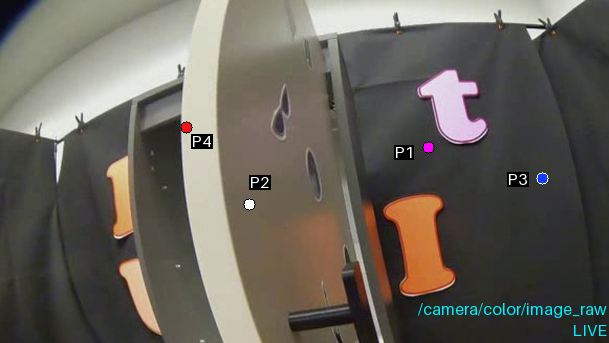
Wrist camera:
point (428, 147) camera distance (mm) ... 694
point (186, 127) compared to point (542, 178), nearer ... point (186, 127)
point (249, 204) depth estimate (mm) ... 122
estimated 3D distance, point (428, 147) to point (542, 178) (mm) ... 290
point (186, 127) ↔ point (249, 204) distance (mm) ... 39
